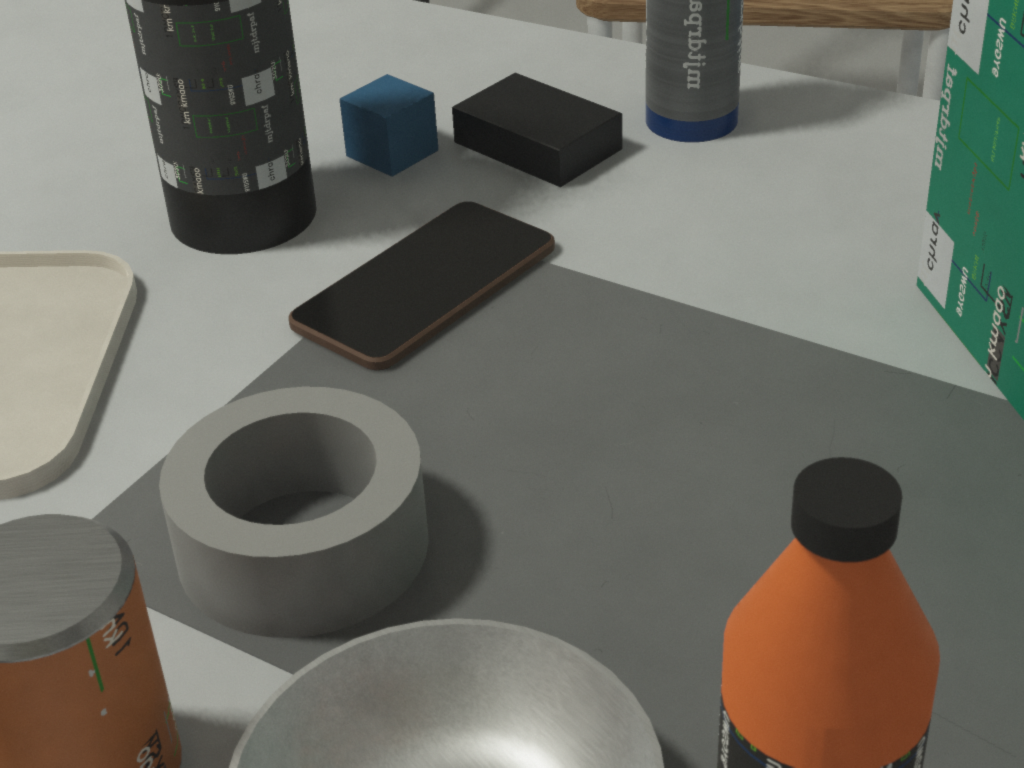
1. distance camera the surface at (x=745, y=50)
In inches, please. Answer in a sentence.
The distance between the lens and the surface at (x=745, y=50) is 106.9 inches.
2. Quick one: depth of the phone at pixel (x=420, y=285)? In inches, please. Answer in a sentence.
The phone at pixel (x=420, y=285) lies at roughly 35.5 inches from the camera.
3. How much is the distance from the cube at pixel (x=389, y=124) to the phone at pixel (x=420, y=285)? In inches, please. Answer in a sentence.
As the crow flies, the cube at pixel (x=389, y=124) to the phone at pixel (x=420, y=285) is 5.5 inches.
